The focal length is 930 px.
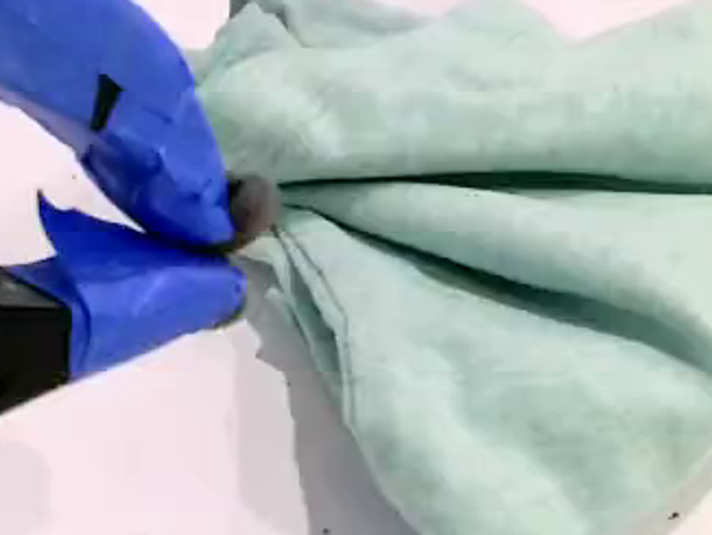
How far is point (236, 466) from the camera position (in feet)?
0.517

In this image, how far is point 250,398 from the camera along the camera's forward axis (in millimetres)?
171

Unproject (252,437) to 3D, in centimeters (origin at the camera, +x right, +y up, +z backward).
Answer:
(-1.8, -3.3, -16.3)

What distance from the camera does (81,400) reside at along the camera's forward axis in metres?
0.171

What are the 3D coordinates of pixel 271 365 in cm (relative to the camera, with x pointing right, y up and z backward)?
(-1.6, -2.1, -17.8)

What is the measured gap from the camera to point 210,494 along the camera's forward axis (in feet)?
0.501

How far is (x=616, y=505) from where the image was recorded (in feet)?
0.436

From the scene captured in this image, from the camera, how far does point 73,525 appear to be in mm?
148

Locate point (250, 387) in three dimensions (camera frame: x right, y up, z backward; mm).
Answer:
(-20, -25, -174)

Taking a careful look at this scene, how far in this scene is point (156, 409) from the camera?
169 millimetres

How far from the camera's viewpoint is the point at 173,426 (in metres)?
0.165

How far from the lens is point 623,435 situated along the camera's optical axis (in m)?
0.133
